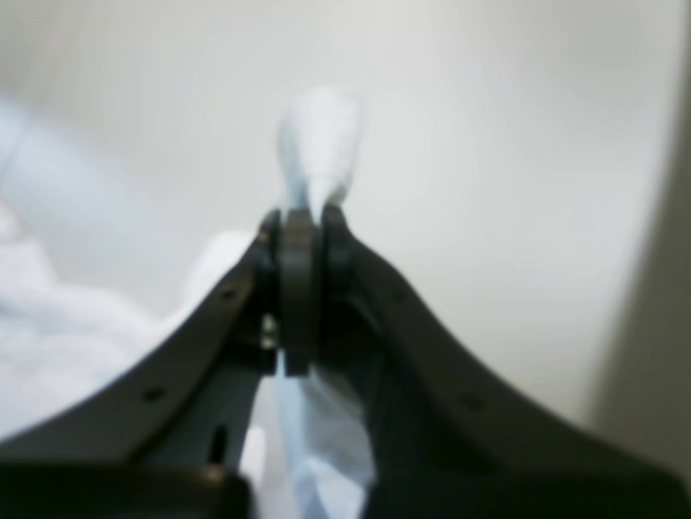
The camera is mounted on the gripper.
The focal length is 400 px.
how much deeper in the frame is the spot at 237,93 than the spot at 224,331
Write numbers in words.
eighteen centimetres
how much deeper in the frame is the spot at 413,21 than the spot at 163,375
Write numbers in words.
eighteen centimetres
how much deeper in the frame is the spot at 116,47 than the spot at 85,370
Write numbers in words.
five centimetres
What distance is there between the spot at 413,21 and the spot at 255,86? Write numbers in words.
ten centimetres
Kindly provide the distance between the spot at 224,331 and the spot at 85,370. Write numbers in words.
twenty-two centimetres
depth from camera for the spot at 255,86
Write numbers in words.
twenty-five centimetres
